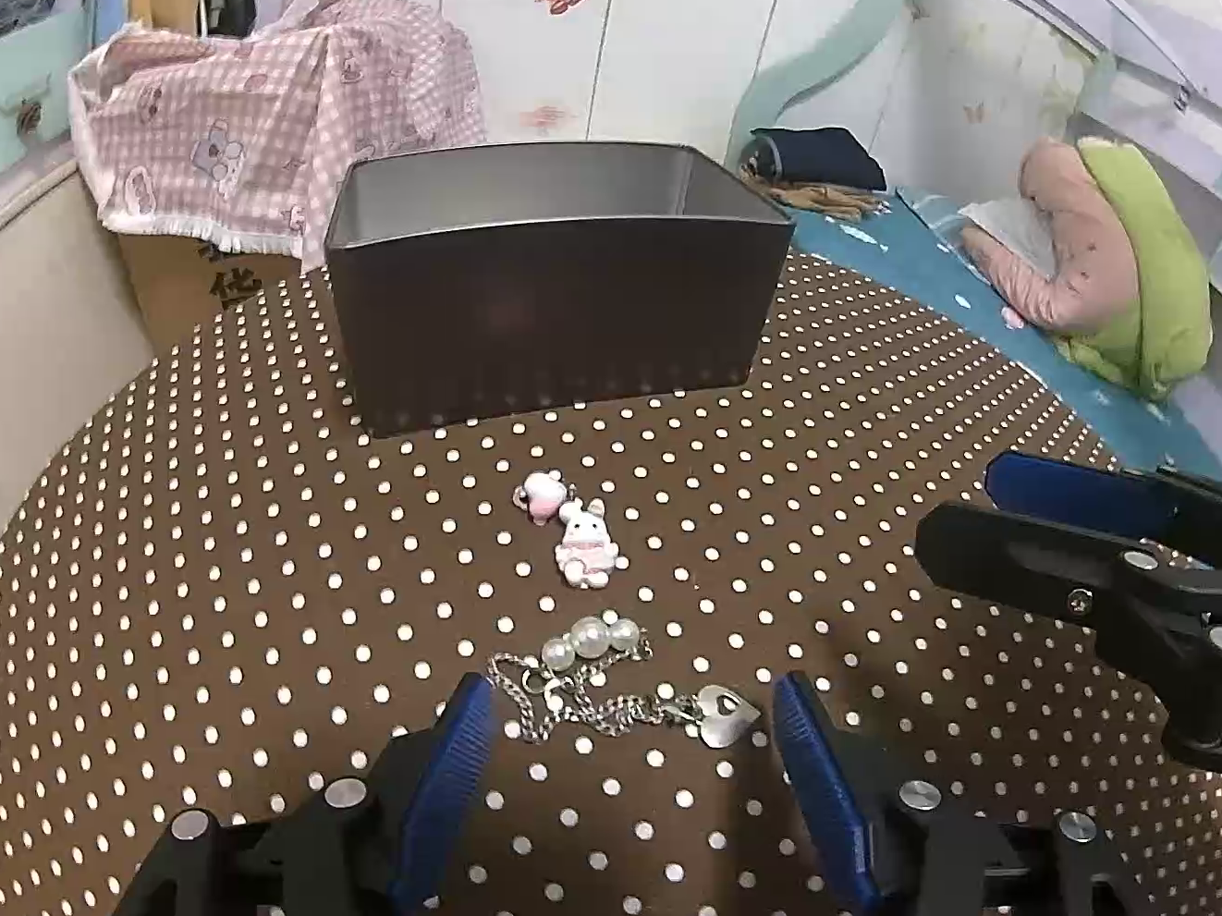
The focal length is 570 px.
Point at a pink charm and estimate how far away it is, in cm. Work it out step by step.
Position in the image: (589, 551)
Endpoints: (586, 505), (586, 588)
Size in the image = 588 - 505 = 83 px
Actual size: about 2.3 cm
Depth = focal length * actual size / size in the image = 570 * 2.3 / 83 = 15.8 cm
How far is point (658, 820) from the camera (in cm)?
11.5
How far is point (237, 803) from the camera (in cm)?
9.8
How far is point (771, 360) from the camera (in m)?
0.226
